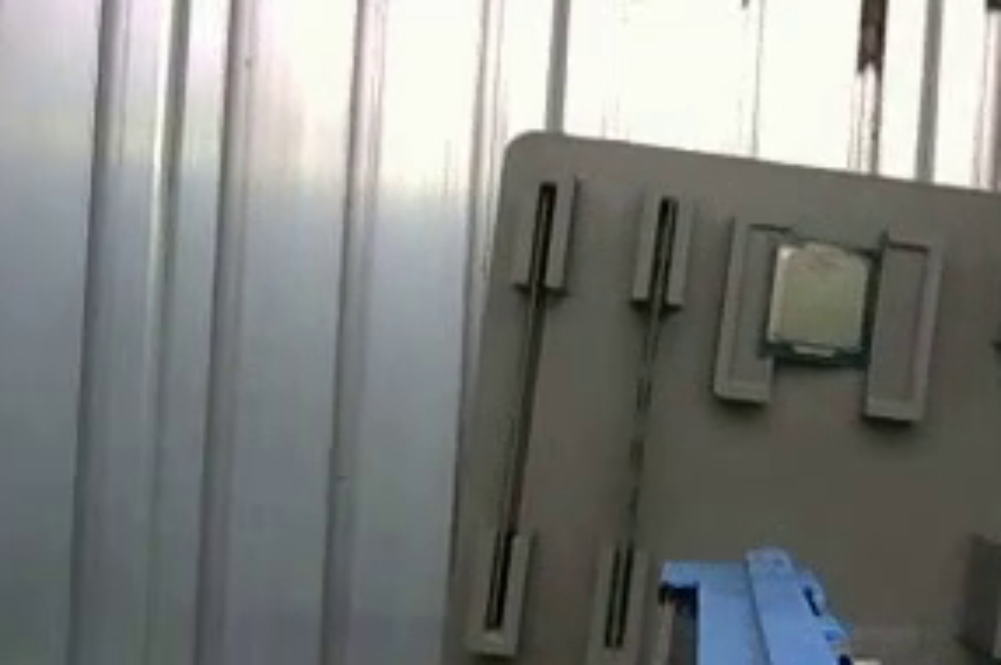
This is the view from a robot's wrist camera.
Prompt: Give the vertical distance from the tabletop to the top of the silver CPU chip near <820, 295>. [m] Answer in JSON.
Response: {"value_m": 0.019}

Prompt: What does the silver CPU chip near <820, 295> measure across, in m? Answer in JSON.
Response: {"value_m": 0.030}

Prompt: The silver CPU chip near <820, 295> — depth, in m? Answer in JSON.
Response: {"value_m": 0.425}

